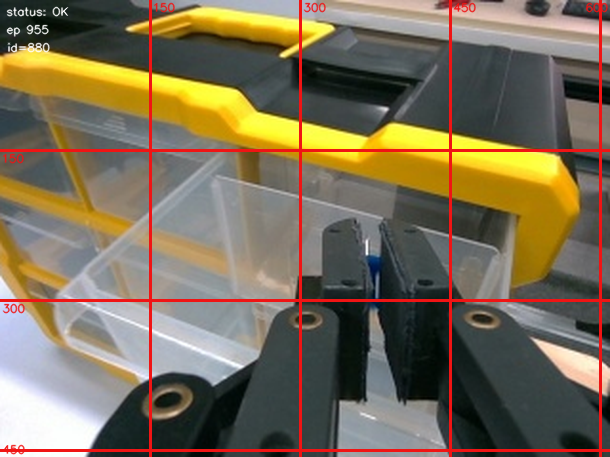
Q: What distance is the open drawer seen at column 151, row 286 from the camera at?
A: 15.3 cm
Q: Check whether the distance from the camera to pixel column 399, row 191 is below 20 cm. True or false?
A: True
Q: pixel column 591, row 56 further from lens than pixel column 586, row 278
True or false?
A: False
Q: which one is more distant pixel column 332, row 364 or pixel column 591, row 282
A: Pixel column 591, row 282
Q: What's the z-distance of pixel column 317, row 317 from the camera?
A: 7.2 cm
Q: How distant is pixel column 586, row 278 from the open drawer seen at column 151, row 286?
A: 156.0 cm
